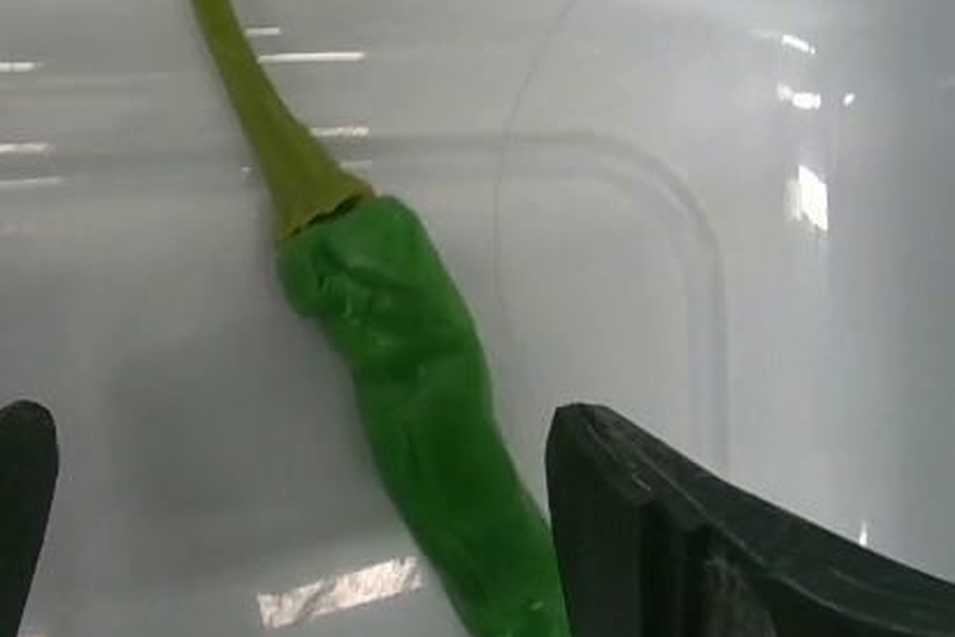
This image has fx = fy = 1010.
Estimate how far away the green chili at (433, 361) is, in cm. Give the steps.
Actual size ≈ 2.1 cm
Edge pixels: (357, 400), (480, 339)
Size in the image = √((480 − 357)² + (400 − 339)²) = 137 px
Distance = focal length × actual size ÷ size in the image = 1010 × 2.1 ÷ 137 = 15.5 cm
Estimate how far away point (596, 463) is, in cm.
12.2
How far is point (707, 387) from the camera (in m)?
0.185
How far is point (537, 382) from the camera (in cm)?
17.9
